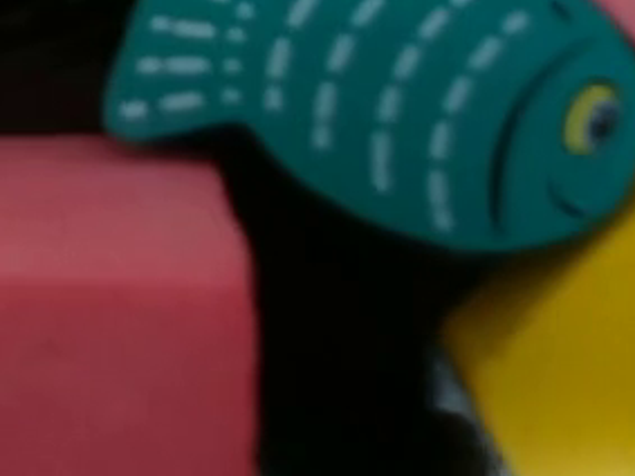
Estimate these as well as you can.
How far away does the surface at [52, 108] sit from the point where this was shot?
Somewhere near 10.7 centimeters.
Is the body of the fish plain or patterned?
Patterned with pale dashes
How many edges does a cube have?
Twelve edges
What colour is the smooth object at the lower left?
Red
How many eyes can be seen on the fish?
One eye can be seen on the fish.
